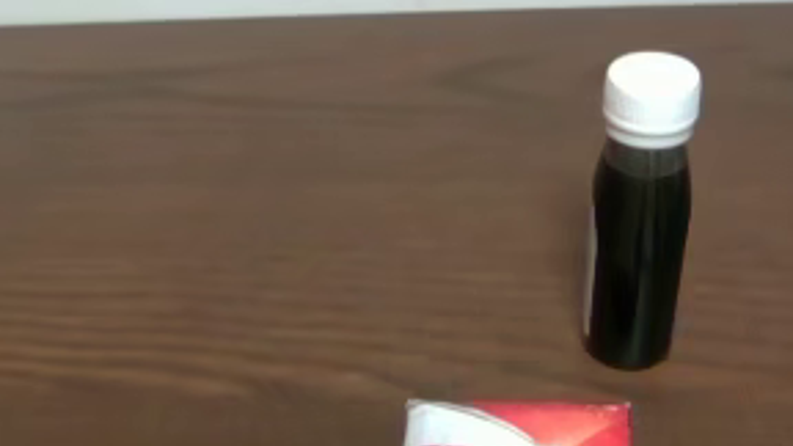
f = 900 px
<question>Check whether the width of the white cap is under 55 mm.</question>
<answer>Yes</answer>
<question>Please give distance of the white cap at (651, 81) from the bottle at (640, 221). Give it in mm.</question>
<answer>About 49 mm</answer>
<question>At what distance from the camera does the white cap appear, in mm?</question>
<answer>About 274 mm</answer>
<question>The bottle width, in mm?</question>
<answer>About 31 mm</answer>
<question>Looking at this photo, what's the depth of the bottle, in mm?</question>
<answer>About 296 mm</answer>
